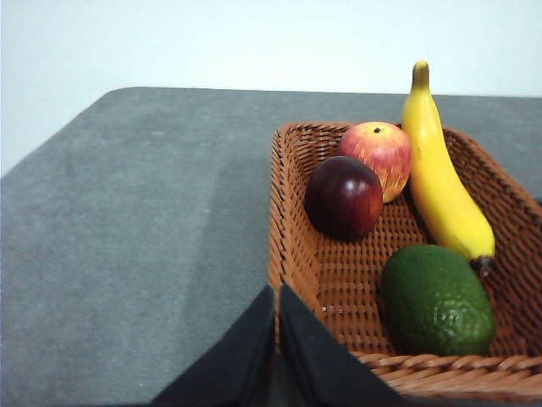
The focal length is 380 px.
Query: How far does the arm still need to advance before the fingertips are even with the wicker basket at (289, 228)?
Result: 125mm
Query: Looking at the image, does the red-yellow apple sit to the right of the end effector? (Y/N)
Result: Y
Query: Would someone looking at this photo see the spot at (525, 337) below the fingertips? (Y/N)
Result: Y
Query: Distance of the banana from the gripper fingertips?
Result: 257mm
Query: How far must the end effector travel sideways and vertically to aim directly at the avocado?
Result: right: 86mm; down: 53mm
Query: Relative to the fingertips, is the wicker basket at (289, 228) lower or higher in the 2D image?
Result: higher
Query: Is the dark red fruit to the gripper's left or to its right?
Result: right
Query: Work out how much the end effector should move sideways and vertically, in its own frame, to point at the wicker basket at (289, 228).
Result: right: 7mm; down: 32mm
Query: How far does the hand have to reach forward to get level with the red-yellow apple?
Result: 220mm
